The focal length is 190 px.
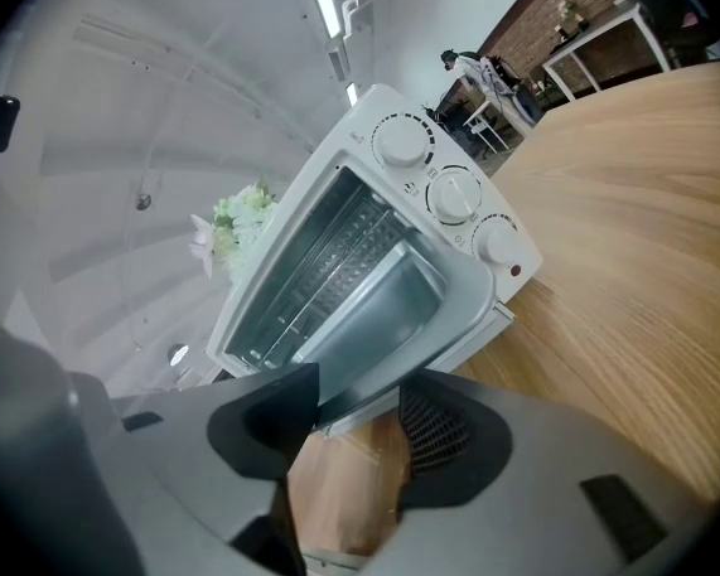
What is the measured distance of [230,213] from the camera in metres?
0.224

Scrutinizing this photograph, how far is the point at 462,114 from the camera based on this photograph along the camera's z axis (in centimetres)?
242.3

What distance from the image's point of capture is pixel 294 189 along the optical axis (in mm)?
153

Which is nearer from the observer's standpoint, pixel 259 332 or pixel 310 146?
pixel 259 332

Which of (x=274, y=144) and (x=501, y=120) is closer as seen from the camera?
(x=501, y=120)

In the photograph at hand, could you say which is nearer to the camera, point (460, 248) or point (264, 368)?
point (460, 248)

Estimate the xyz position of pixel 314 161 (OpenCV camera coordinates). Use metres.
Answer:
(-0.040, -0.108, 0.142)

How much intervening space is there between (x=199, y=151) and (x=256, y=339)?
3.586 meters

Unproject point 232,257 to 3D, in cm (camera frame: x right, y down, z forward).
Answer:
(-18.3, -4.1, 24.2)

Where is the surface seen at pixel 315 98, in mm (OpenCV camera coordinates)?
(-940, -3933, 2849)

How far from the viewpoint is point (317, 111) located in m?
3.248

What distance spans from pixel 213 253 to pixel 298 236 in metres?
0.151

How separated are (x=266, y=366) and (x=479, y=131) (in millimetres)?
3833

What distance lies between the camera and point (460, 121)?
247.2 cm

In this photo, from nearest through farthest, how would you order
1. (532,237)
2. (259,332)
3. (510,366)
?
(510,366) → (532,237) → (259,332)

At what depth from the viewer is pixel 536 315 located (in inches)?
6.37

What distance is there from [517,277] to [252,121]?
4.075 m

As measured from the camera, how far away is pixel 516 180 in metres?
0.326

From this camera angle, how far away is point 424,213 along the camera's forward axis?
154mm

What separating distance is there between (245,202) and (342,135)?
162 mm

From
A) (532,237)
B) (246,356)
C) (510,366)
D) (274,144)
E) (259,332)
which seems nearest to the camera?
(510,366)

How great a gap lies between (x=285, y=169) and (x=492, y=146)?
4.886m

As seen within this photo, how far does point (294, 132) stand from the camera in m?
3.180
